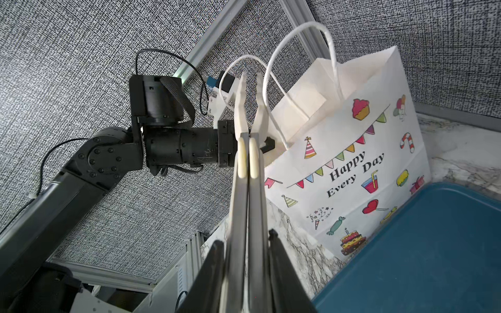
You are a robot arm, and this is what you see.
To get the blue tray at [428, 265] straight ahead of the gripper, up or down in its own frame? down
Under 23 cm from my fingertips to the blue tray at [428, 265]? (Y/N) N
